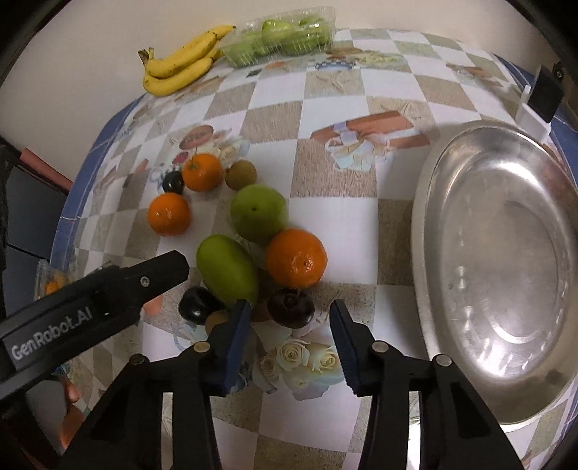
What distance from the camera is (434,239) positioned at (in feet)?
0.39

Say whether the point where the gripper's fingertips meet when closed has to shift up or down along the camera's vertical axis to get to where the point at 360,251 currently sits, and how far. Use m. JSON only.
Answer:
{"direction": "up", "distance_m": 0.035}

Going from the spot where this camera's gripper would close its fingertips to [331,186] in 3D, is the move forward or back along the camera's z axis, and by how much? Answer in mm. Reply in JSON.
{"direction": "forward", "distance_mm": 33}

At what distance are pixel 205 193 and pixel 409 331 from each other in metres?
0.20

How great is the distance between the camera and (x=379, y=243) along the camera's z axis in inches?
5.53

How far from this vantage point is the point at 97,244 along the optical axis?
9.80 inches

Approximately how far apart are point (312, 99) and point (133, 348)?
0.33 metres

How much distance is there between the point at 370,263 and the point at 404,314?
0.04 metres

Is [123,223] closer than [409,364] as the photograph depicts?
No

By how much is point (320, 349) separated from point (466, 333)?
4.02 inches

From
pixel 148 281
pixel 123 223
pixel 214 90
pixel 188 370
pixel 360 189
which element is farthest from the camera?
pixel 214 90

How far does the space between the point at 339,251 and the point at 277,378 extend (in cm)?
9.7

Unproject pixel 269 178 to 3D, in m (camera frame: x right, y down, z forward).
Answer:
(-0.016, -0.059, 0.180)

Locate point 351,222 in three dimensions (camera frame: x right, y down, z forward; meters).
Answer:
(0.044, -0.018, 0.150)

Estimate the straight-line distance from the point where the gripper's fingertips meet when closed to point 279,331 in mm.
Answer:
25

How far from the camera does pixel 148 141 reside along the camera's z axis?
275 mm

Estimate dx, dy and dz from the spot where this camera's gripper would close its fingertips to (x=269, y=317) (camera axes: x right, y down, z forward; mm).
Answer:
(-14, 11, 19)

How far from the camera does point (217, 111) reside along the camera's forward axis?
237 millimetres

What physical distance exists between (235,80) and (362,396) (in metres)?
0.37

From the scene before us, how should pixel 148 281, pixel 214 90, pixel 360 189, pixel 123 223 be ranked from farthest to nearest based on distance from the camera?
pixel 214 90, pixel 123 223, pixel 360 189, pixel 148 281

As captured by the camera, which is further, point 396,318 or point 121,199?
point 121,199

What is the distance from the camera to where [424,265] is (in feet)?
0.32

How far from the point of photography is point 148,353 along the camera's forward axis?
0.550ft

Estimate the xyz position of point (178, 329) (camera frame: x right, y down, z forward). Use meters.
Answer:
(-0.093, 0.069, 0.164)

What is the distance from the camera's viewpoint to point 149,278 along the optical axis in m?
0.09

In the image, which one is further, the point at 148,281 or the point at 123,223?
the point at 123,223

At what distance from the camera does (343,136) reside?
0.17 metres
